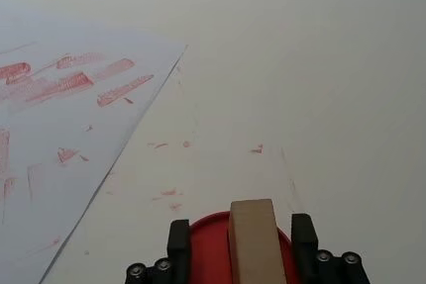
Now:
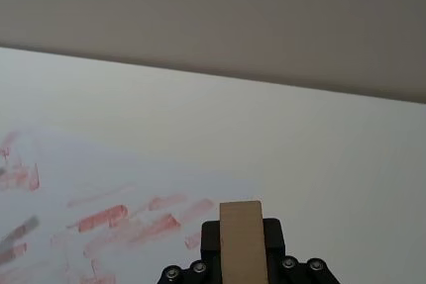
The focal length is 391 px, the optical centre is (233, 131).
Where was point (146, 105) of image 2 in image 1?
out of view
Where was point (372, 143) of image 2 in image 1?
[318, 11]
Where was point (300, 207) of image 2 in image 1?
[233, 69]
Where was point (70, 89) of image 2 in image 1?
out of view
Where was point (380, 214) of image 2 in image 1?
[321, 78]
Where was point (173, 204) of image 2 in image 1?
[86, 62]
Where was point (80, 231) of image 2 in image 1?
out of view
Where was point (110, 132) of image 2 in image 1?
out of view
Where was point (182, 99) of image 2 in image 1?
out of view
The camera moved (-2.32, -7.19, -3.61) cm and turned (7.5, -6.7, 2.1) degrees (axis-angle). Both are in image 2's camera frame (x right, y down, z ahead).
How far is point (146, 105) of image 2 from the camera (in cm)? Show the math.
Match in image 1: out of view, so can't triangulate
Depth by eye: about 41.7 cm
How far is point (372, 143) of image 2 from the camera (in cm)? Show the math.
Match in image 1: (318, 11)
Lens distortion: small
With the camera's turn undone = (318, 11) rotated by (-7.5, 6.7, -2.1) degrees = (360, 58)
Parallax in y = 58 - 143 = -85 px
Pixels from centre = 58 - 131 = -73 px
Depth = (focal length * move down - pixels from centre * move ahead) / parallax = (391 * (-7.19) - (-73) * (-3.61)) / (-85) = (-2811.29 - 263.53) / (-85) = -3074.82 / (-85) = 36.2 cm
